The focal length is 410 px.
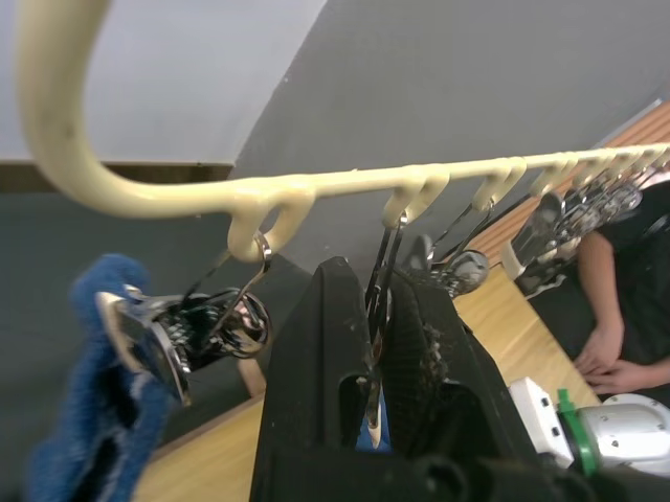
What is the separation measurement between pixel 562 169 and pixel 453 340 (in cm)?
11.2

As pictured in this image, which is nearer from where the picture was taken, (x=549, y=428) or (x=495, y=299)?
(x=549, y=428)

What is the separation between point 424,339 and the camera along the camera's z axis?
0.069m

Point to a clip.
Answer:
(173, 329)

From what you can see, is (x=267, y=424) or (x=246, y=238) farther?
(x=246, y=238)

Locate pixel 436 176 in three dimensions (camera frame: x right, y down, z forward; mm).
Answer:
(24, -18, 97)

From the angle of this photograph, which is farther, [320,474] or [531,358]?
[531,358]

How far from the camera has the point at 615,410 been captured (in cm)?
32.4

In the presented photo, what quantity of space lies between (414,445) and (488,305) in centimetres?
48.4

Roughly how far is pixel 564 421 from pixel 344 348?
32.7cm

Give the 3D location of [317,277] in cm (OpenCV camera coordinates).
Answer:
(-0.4, 0.6, 8.3)

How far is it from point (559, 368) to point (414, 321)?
0.556 metres

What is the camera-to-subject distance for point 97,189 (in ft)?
0.222

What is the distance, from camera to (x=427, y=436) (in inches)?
2.58

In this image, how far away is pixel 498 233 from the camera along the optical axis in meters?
0.628

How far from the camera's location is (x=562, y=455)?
0.948ft

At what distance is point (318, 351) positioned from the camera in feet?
0.217

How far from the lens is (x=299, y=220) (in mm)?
87
